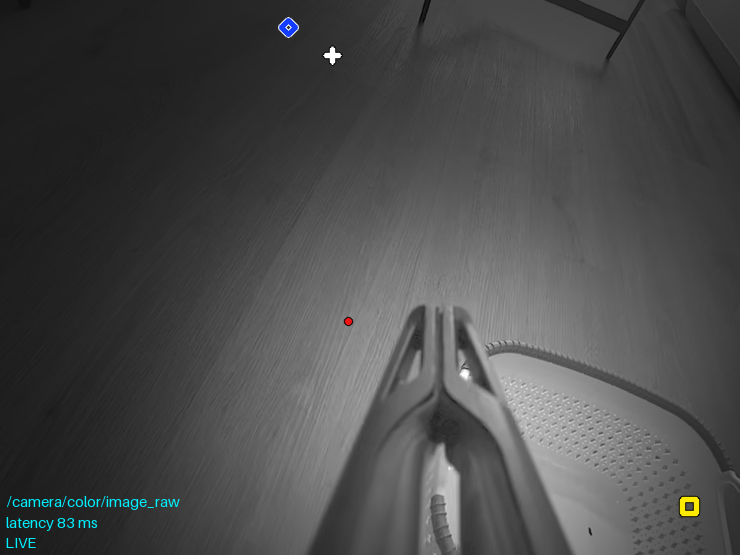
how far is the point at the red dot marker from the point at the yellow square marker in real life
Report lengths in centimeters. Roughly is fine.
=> 44 centimeters.
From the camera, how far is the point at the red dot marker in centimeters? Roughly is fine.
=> 64 centimeters.
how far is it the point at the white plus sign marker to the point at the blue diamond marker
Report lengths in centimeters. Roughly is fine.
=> 13 centimeters.
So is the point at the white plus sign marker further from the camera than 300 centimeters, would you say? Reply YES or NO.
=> NO.
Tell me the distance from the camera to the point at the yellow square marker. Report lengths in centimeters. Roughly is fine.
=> 45 centimeters.
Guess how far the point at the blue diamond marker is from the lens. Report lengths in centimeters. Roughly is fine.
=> 110 centimeters.
